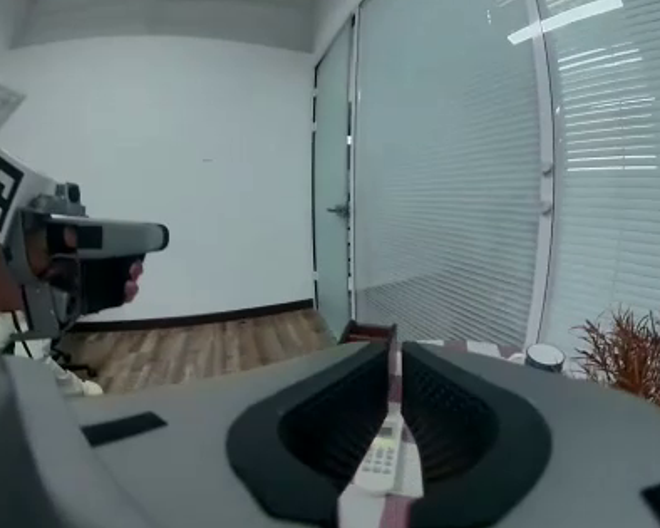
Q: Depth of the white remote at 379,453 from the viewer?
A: 0.35 m
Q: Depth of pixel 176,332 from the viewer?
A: 2.19 m
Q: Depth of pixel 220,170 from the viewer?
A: 2.05 m
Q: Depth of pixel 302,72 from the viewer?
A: 2.00 m
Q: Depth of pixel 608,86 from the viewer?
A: 0.24 m
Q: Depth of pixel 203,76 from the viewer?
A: 1.79 m
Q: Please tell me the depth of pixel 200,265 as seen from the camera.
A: 2.21 m
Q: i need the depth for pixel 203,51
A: 1.71 m
